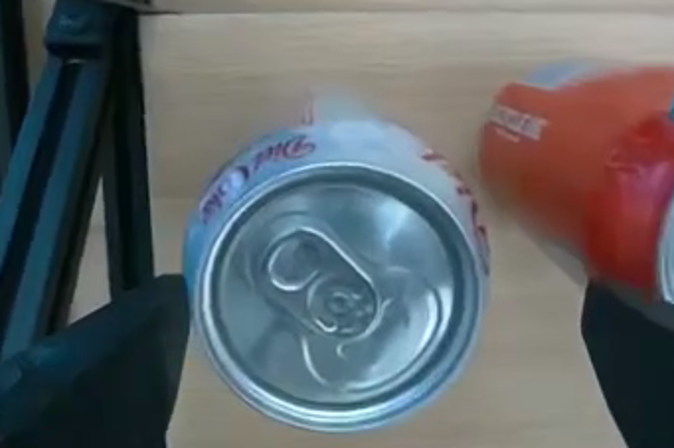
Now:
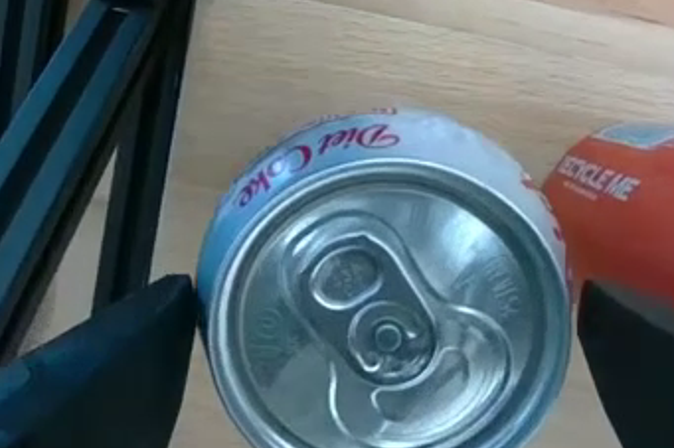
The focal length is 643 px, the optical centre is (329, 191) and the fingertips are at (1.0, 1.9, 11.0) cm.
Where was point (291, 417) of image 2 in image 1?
[277, 377]
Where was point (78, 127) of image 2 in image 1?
[62, 176]
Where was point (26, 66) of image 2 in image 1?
[3, 133]
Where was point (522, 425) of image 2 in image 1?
[463, 344]
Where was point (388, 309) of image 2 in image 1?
[334, 282]
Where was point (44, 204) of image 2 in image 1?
[48, 247]
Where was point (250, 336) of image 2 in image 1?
[231, 320]
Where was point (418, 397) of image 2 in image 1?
[373, 344]
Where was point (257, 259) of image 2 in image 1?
[224, 262]
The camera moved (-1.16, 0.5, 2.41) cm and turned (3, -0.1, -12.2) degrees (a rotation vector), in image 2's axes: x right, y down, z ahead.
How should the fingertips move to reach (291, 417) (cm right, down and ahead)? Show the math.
In image 1: (277, 377)
Lens distortion: small
Without the rotation = (277, 377) rotated by (-3, 0.1, 12.2) degrees = (235, 398)
Disparity in x = 235 - 291 = -56 px
Pixels from centre = 235 - 329 = -94 px
Depth = (focal length · move right - pixels from centre · move ahead) / disparity = (643 · (-1.16) - (-94) · 2.41) / (-56) = (-745.88 - (-226.54)) / (-56) = -519.34 / (-56) = 9.3 cm
Right of the camera = (x - centre x) · depth / focal length = (291 - 329) · 9.3 / 643 = -0.5 cm
Down from the camera = (y - centre y) · depth / focal length = (417 - 191) · 9.3 / 643 = 3.3 cm
Offset = (right, down, depth) - fingertips = (-0.5, 3.3, 9.3) - (1.0, 1.9, 11.0) = (-1.5, 1.4, -1.7) cm
Between the fingers? yes
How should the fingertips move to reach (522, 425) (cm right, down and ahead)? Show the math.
In image 1: (463, 344)
Lens distortion: small
Without the rotation = (463, 344) rotated by (-3, 0.1, 12.2) degrees = (427, 405)
Disparity in x = 427 - 522 = -95 px
Pixels from centre = 427 - 329 = 98 px
Depth = (focal length · move right - pixels from centre · move ahead) / disparity = (643 · (-1.16) - 98 · 2.41) / (-95) = (-745.88 - 236.18) / (-95) = -982.06 / (-95) = 10.3 cm
Right of the camera = (x - centre x) · depth / focal length = (522 - 329) · 10.3 / 643 = 3.1 cm
Down from the camera = (y - centre y) · depth / focal length = (425 - 191) · 10.3 / 643 = 3.7 cm
Offset = (right, down, depth) - fingertips = (3.1, 3.7, 10.3) - (1.0, 1.9, 11.0) = (2.1, 1.8, -0.7) cm
Between the fingers? maybe
